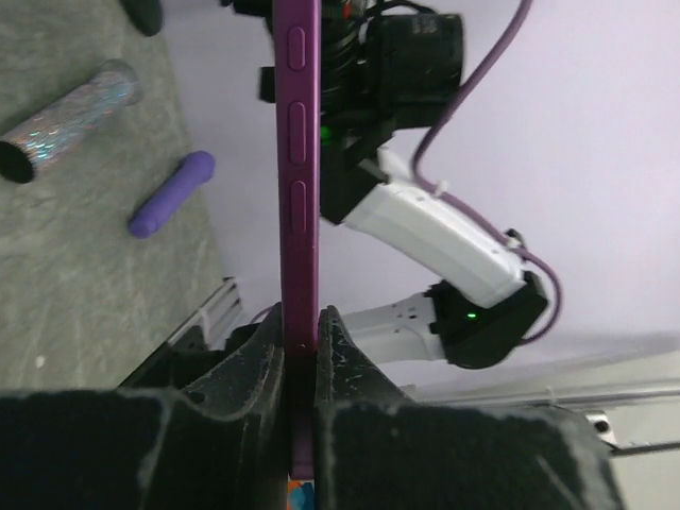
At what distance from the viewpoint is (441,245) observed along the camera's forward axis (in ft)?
1.298

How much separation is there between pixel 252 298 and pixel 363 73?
61.9cm

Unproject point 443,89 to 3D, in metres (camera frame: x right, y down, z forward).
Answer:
(0.068, -0.108, 0.302)

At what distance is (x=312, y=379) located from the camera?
0.279 ft

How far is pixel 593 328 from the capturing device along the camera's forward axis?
0.885 metres

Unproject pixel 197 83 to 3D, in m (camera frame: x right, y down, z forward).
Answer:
(-0.238, -0.285, 0.755)

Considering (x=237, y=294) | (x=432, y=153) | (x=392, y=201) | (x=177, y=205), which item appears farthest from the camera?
(x=237, y=294)

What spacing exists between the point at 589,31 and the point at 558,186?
24.0cm

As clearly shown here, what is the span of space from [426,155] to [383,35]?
49.3 centimetres

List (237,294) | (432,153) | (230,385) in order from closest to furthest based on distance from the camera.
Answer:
(230,385) < (432,153) < (237,294)

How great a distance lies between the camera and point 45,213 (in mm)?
407

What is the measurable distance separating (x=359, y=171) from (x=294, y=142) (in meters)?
0.253

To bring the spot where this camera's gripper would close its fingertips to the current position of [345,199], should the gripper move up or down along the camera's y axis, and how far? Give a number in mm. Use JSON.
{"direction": "up", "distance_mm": 61}

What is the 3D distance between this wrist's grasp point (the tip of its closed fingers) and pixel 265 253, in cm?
69.8

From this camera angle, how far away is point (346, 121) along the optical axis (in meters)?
0.322

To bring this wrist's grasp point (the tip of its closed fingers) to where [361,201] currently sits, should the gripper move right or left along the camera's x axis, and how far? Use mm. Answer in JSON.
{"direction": "right", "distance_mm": 27}

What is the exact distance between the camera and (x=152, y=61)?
657mm

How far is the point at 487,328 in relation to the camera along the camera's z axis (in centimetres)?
43.8

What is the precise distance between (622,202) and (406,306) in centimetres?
53.9

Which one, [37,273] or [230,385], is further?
[37,273]

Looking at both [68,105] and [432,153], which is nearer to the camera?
[68,105]

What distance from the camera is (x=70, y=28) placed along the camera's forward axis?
0.482 meters

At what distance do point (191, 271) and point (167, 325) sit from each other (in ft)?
0.380

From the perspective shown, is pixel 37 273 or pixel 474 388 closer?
pixel 37 273

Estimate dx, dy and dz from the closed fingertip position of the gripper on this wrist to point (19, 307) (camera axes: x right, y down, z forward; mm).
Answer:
(-252, 25, 216)

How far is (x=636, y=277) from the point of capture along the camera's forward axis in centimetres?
85.2

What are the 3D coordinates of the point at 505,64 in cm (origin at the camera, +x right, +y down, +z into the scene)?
(25.7, -29.8, 71.9)
